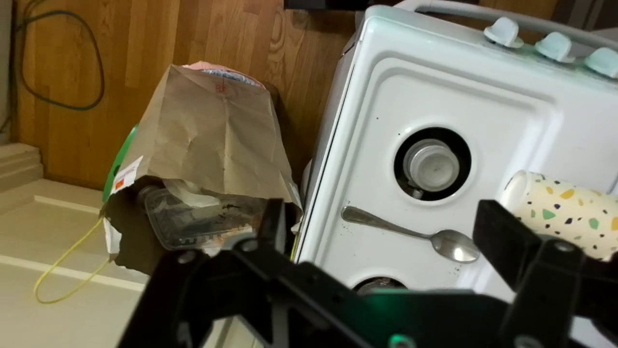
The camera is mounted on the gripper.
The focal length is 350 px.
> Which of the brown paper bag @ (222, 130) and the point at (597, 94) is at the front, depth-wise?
The point at (597, 94)
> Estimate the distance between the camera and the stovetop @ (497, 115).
451 millimetres
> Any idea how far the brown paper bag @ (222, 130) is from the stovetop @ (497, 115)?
446 millimetres
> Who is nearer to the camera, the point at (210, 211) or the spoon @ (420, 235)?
The spoon @ (420, 235)
